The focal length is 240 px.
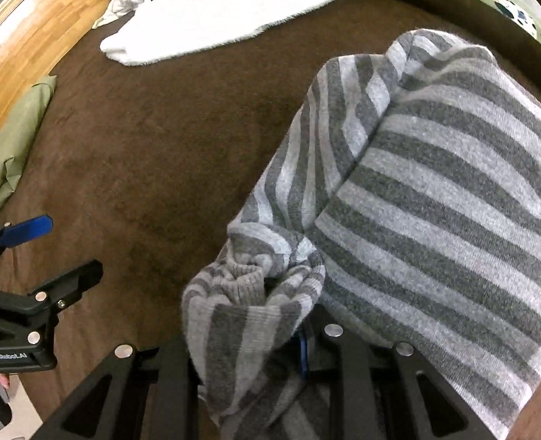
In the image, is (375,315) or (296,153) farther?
(296,153)

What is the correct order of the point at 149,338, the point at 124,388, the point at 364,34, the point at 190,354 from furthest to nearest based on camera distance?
the point at 364,34 → the point at 149,338 → the point at 190,354 → the point at 124,388

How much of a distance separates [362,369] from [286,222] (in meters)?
0.081

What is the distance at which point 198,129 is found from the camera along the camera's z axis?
0.696ft

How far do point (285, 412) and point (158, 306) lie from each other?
0.135 m

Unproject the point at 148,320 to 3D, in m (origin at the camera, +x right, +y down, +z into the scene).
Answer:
(-0.098, 0.081, 0.162)

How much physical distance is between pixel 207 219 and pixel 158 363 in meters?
0.128

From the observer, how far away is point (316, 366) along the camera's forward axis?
2.64 inches

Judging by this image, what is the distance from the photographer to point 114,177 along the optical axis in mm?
215

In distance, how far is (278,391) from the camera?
7.1cm

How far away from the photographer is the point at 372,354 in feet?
0.233

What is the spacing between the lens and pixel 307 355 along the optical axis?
0.072 m

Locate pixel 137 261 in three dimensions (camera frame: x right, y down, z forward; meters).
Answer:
(-0.114, 0.035, 0.180)

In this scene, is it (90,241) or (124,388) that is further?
(90,241)

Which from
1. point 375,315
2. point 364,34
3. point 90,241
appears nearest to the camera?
point 375,315

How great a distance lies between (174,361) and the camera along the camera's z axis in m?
0.064

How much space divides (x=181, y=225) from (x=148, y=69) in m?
0.263

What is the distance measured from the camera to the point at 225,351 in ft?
0.220

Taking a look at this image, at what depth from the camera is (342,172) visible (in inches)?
4.53

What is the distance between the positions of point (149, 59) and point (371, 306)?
0.402m

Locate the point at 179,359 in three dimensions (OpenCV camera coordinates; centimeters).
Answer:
(-3.0, 4.7, 6.6)

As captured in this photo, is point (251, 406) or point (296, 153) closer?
point (251, 406)

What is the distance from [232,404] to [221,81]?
0.276 meters
